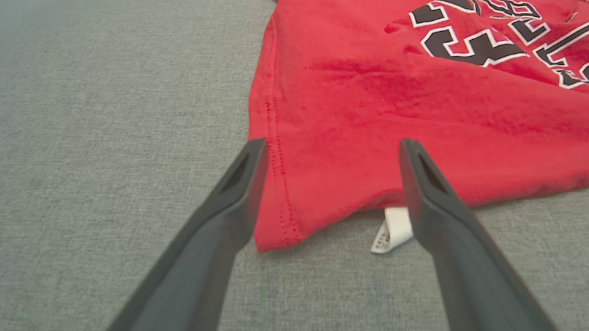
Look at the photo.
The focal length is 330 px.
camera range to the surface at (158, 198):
0.180 metres
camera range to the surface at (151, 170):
0.191 metres
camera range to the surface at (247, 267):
0.157 metres
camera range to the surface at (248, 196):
0.084 metres
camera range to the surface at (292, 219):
0.156 metres
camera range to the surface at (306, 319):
0.144 metres
